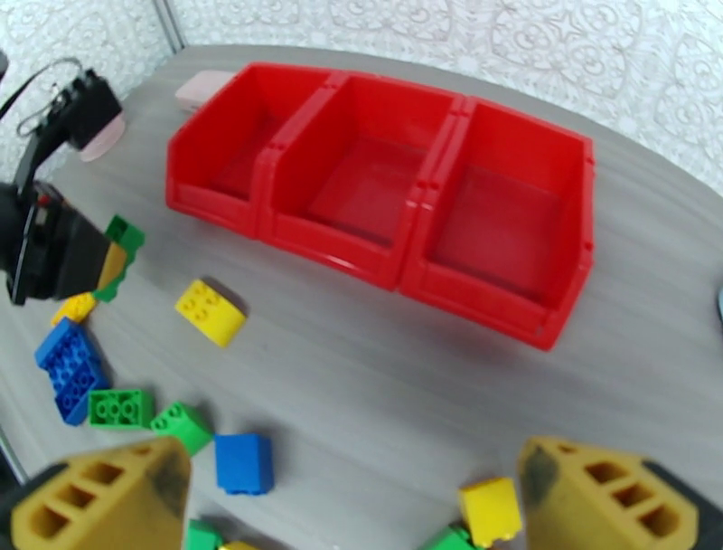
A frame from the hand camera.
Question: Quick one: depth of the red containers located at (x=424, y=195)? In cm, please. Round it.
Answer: 24 cm

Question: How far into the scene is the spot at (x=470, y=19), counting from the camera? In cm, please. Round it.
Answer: 38 cm

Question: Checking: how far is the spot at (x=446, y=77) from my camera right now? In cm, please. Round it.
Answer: 44 cm

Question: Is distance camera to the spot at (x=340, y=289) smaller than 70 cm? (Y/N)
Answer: Y

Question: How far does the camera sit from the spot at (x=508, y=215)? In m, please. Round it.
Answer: 0.32 m

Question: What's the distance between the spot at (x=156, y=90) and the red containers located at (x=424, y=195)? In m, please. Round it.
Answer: 0.54 m

